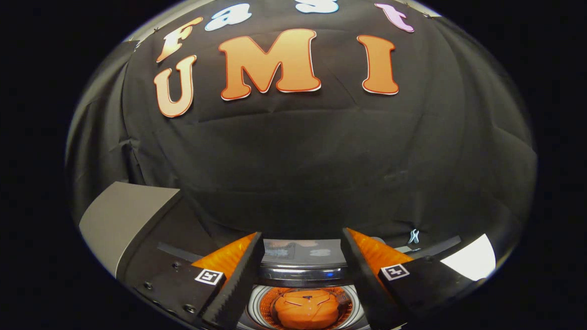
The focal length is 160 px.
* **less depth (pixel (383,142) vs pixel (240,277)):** Pixel (240,277)
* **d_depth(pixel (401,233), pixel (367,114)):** 202 mm
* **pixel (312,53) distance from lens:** 418 mm
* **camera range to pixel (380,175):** 581 mm
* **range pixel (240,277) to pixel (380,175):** 641 mm
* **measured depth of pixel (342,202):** 640 mm
